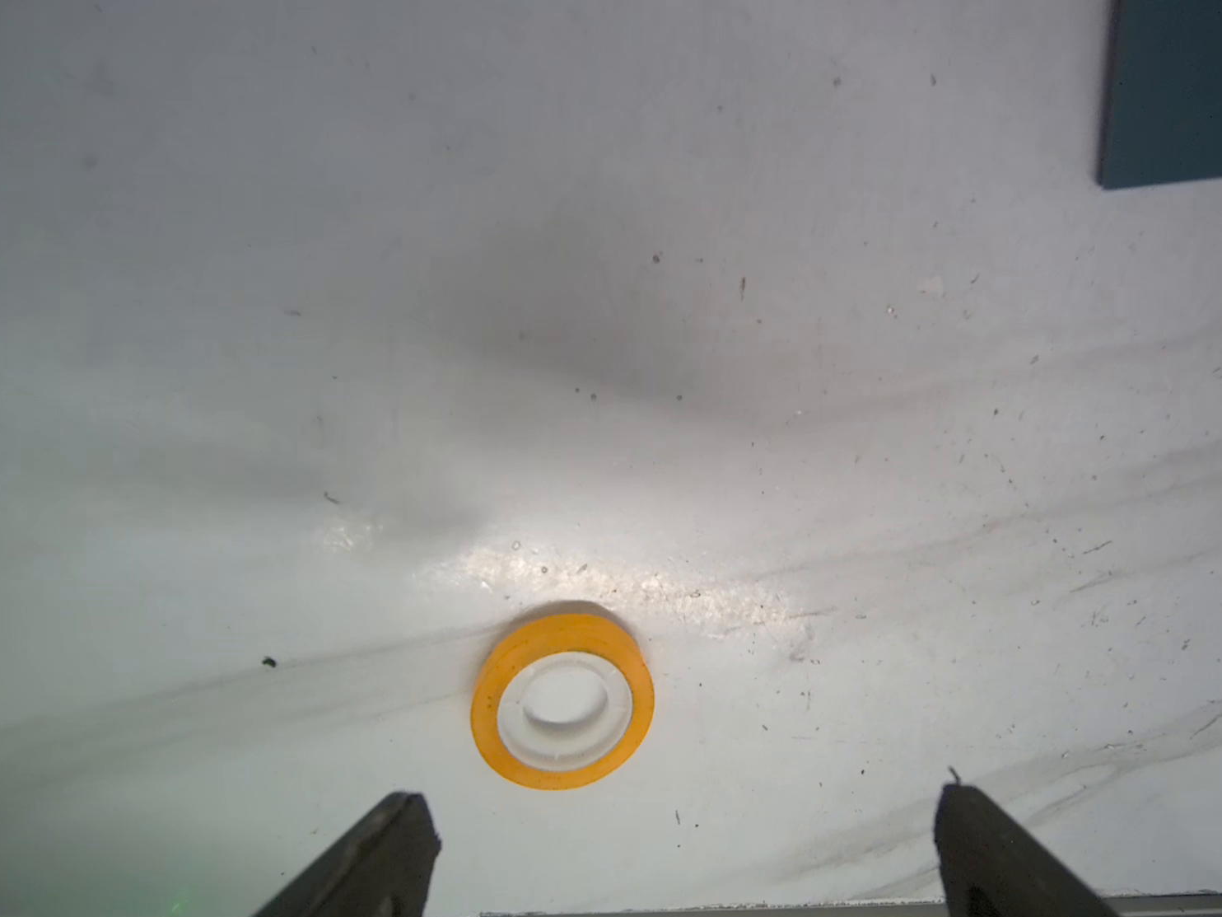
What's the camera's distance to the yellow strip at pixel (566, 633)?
Estimated at 16.0 cm.
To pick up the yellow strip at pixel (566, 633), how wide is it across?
About 5.5 cm.
